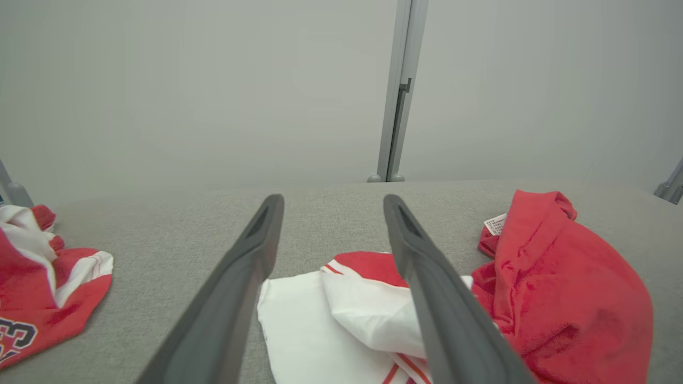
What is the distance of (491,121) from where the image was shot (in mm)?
711

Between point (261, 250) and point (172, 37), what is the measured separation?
645 mm

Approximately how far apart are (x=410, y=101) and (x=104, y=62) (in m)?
0.692

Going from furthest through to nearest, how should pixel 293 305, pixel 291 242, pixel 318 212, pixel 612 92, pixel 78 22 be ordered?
1. pixel 612 92
2. pixel 78 22
3. pixel 318 212
4. pixel 291 242
5. pixel 293 305

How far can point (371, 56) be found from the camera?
596 millimetres

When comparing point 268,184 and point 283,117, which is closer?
point 283,117

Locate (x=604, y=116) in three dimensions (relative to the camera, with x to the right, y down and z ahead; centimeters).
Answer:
(78.3, -20.5, 74.1)

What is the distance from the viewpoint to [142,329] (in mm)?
194

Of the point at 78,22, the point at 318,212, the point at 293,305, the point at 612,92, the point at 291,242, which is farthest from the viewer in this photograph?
the point at 612,92

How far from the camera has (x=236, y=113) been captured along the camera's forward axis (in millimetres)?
615

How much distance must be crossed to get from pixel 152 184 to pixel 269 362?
67.0 centimetres

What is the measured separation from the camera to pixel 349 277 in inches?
8.57

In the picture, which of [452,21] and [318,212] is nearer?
[318,212]

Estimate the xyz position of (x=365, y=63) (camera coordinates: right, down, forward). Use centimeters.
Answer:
(5.7, -28.1, 60.1)

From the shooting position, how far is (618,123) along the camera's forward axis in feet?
2.489

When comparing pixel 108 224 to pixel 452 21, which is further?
pixel 452 21

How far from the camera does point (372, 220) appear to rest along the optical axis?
330 millimetres

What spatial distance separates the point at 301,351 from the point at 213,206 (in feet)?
0.800

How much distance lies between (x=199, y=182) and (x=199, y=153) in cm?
8.2

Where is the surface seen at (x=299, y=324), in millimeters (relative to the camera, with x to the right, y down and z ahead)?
(-32, 106, 198)

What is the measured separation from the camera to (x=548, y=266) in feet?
0.698

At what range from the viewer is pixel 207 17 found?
52.0cm

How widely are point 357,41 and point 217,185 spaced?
19.72 inches
